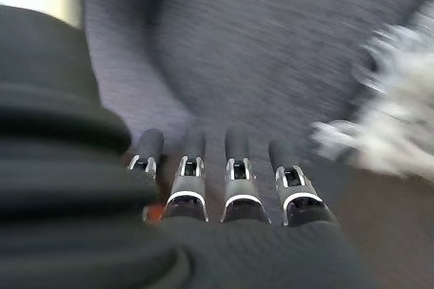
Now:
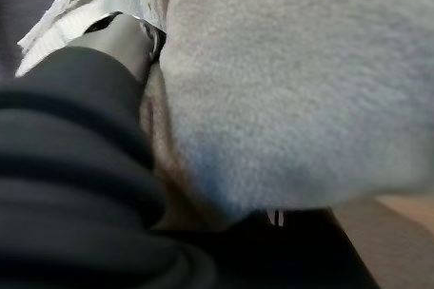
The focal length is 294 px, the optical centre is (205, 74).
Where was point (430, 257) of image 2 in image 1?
out of view
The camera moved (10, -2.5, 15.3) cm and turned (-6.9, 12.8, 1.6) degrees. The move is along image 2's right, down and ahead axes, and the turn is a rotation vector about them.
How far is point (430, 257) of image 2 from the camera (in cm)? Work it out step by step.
In image 1: out of view, so can't triangulate
Depth ~ 40.0 cm
